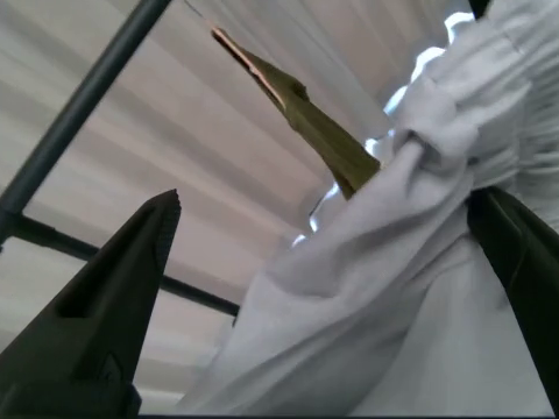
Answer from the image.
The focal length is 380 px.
Q: Depth reading at pixel (118, 201)? In cm, please. No need to be exact. Number only.
A: 118
Q: which of pixel (124, 170) and pixel (147, 361) does the camera see from farther away
A: pixel (147, 361)
Q: what is distance of pixel (252, 115) to the camera
In cm, please. No need to be exact. Number only.
A: 131
Q: What depth does the camera see pixel (211, 254) at? In cm, please. No need to be exact. Number only.
A: 145
Q: Checking: how far is pixel (112, 139) from my camera right now? In cm, please. No need to be exact. Number only.
A: 110
Q: Measure how far pixel (112, 139) and pixel (255, 109) are from each other. In cm, please. No need to be exact. Number only.
A: 47
